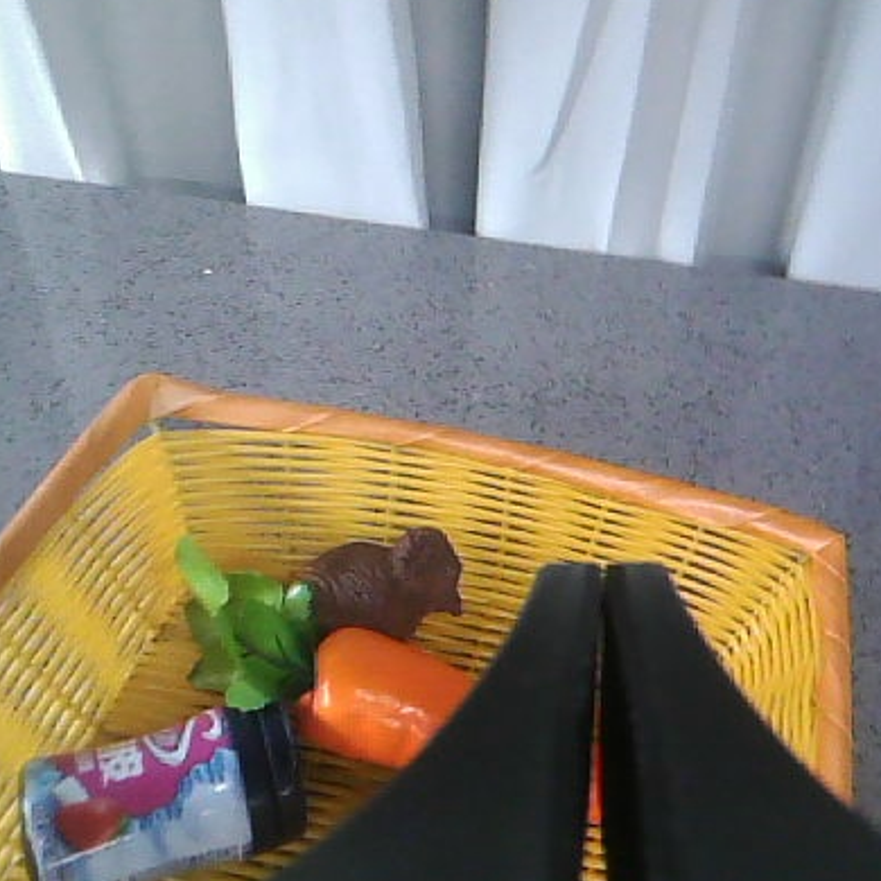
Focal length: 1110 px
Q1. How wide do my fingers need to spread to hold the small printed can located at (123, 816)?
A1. 4.1 cm

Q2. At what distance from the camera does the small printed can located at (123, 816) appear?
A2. 33.2 cm

